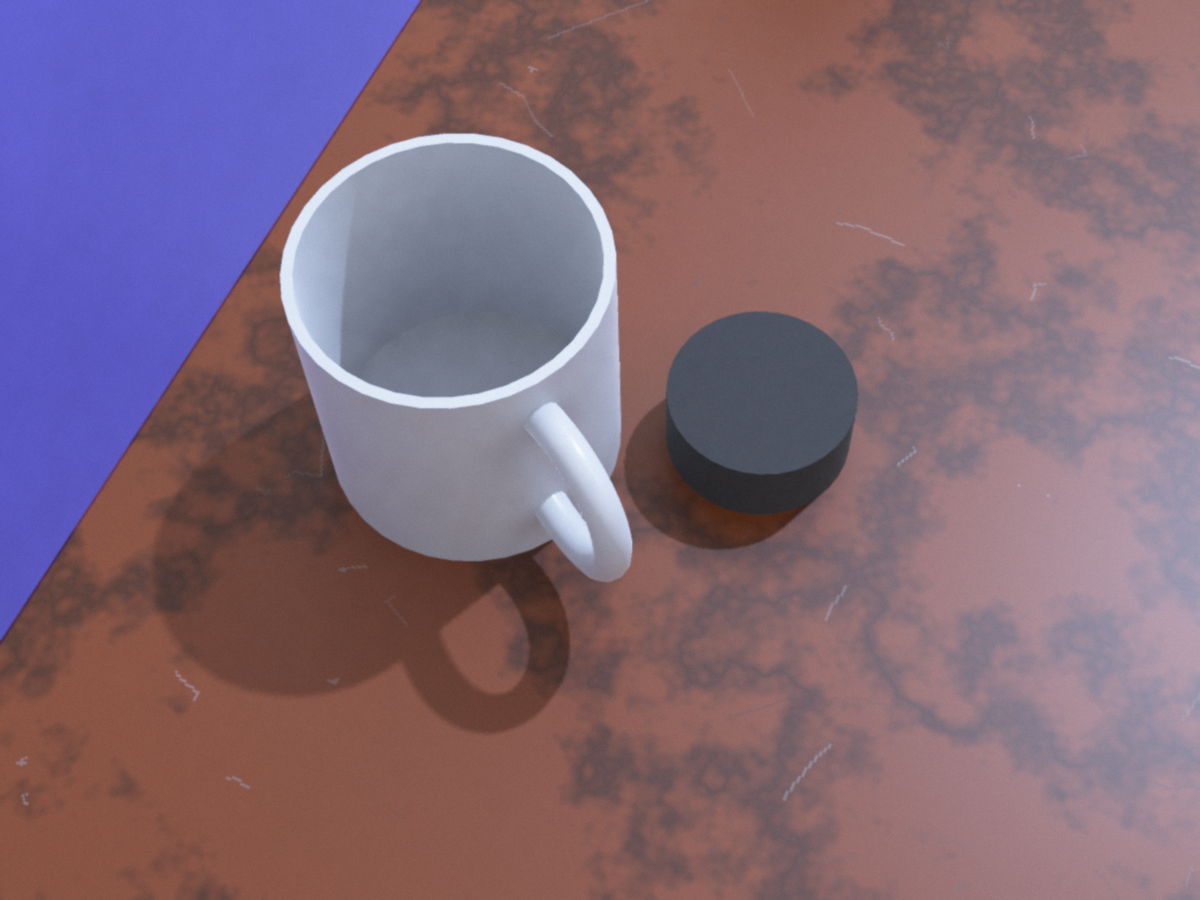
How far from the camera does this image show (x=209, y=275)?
102.4cm

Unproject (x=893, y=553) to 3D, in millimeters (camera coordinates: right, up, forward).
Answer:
(82, -29, 500)

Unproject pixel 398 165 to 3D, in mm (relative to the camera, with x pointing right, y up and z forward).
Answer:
(-53, 75, 475)

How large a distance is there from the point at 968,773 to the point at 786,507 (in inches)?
3.52

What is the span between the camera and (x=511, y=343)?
0.534 meters

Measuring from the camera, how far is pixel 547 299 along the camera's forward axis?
523mm

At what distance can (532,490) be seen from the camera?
1.562 ft

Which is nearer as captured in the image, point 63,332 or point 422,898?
point 422,898

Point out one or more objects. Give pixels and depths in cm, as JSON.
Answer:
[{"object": "mug", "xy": [463, 316], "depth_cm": 53.9}]

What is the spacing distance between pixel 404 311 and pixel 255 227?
0.556m

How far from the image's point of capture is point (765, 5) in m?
0.604

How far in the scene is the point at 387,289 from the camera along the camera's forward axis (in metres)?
0.515

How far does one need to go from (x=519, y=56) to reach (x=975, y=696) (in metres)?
0.262

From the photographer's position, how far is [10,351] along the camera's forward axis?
0.859 meters

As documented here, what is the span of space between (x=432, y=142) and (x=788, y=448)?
0.416 feet

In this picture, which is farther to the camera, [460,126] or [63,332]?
[63,332]

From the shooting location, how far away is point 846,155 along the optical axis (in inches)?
22.47

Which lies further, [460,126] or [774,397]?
[460,126]
